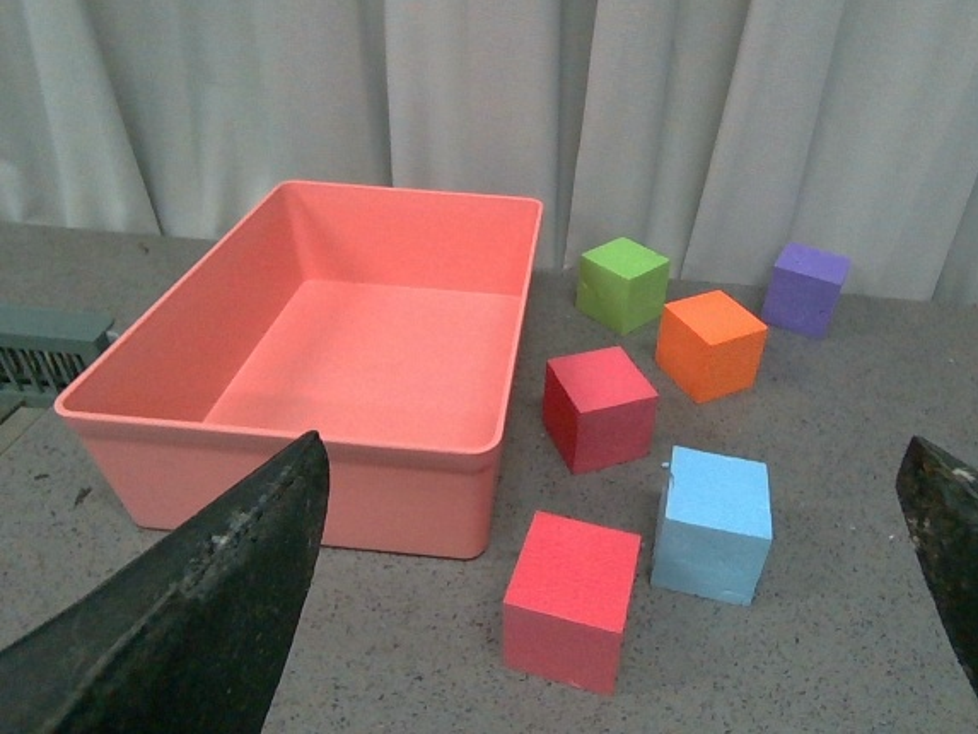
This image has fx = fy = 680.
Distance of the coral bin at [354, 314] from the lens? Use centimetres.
Maybe 63.8 centimetres.
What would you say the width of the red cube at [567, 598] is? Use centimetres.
6.0 centimetres, roughly.
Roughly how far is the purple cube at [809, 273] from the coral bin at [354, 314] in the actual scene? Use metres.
I'd say 0.426 metres.
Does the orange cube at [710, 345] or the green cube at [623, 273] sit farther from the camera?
The green cube is further away.
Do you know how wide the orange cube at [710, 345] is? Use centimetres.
Probably around 8.4 centimetres.
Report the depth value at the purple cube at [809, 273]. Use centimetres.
I'd say 63.0 centimetres.
